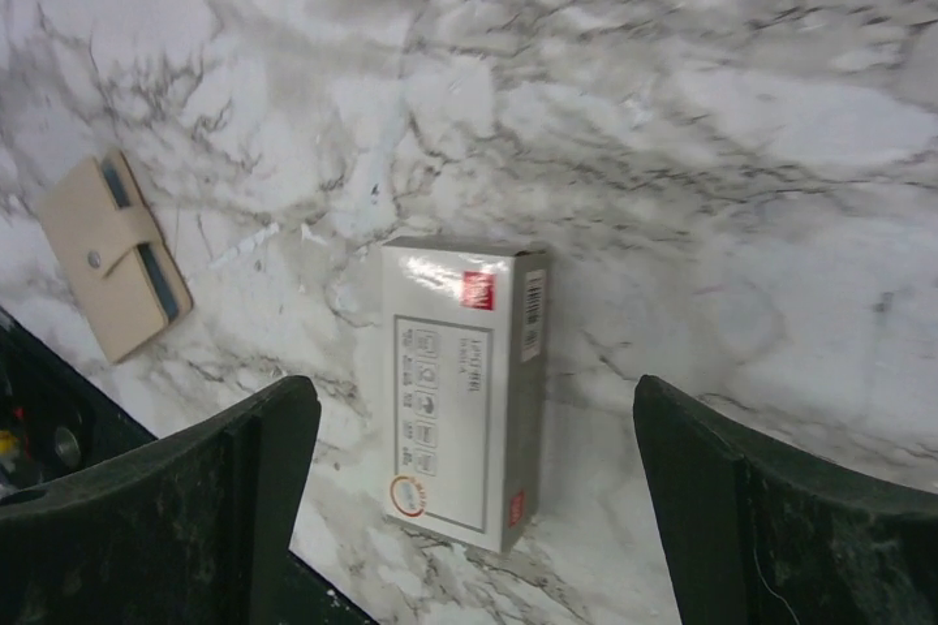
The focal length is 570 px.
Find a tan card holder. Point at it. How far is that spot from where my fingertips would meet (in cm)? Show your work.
Where the fingertips would meet: pixel (473, 387), depth ≈ 14.9 cm
Tan card holder: pixel (97, 220), depth ≈ 31.0 cm
Forward = object depth - fingertip depth = 31.0 - 14.9 = 16.1 cm
Right of the fingertips ≈ -21.5 cm
Down from the fingertips ≈ -7.2 cm
Total distance = sqrt(forward^2 + right^2 + down^2) = sqrt(16.1^2 + (-21.5)^2 + (-7.2)^2) = 27.8 cm
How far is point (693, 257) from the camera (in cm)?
19.3
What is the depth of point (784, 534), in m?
0.07
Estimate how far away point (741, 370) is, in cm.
19.2
